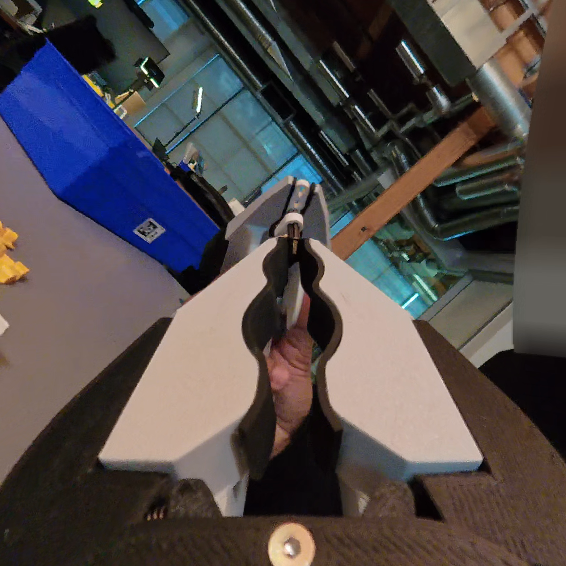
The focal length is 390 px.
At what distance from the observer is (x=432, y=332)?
0.295ft

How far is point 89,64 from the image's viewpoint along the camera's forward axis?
217.1 centimetres

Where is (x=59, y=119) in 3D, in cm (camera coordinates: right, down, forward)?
(-24.2, -17.8, 43.8)

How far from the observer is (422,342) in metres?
0.087

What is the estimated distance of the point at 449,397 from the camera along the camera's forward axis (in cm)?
7.4

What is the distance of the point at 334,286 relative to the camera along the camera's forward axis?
0.106m

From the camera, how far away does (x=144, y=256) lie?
22.07 inches

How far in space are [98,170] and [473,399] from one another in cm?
44.0

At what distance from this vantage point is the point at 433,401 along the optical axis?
7.4 cm

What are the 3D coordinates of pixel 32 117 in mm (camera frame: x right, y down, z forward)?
(-280, -186, 453)

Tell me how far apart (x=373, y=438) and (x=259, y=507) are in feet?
0.776

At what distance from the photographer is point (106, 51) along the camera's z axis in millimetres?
2137

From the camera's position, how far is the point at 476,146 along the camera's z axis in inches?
128.03

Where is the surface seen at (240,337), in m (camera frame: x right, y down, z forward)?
(-0.009, 0.013, 0.090)

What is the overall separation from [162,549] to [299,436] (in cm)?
24.4
